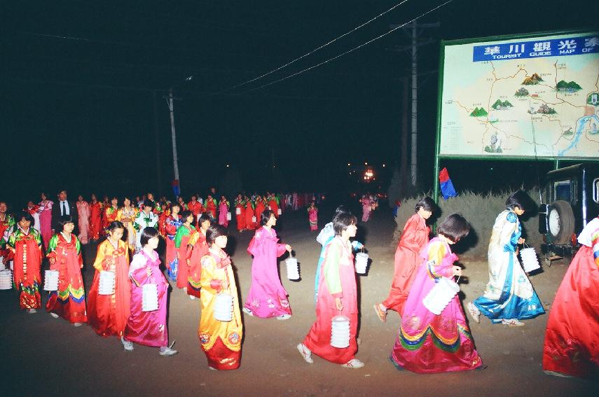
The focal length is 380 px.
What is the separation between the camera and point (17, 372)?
464 centimetres

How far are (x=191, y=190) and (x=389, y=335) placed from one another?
2377cm

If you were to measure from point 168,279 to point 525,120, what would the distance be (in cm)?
894

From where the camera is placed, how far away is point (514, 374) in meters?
4.35

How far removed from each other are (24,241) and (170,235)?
2.71 m

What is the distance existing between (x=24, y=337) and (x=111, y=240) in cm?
205

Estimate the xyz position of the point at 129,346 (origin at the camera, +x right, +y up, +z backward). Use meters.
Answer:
(-2.25, -1.96, -5.07)

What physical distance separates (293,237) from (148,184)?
16028 mm

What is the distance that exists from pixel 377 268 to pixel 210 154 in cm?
2842

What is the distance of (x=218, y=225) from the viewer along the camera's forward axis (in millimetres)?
4488

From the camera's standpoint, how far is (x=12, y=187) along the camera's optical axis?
69.1 feet

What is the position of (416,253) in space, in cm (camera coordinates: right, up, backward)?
(191, -91, -625)

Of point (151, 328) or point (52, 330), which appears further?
point (52, 330)

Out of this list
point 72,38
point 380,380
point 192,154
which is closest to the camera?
point 380,380

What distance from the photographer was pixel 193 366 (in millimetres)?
4684

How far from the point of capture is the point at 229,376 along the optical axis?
4453 mm

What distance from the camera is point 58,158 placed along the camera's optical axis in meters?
25.0

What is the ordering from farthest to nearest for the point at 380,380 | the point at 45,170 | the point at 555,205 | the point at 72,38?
the point at 45,170 → the point at 72,38 → the point at 555,205 → the point at 380,380

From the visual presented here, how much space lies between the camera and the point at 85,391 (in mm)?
4211

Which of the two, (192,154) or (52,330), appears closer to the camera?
(52,330)

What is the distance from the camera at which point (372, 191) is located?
4625cm

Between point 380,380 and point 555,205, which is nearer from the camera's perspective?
point 380,380

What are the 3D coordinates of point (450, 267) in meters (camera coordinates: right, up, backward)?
(1.64, -0.75, -4.13)
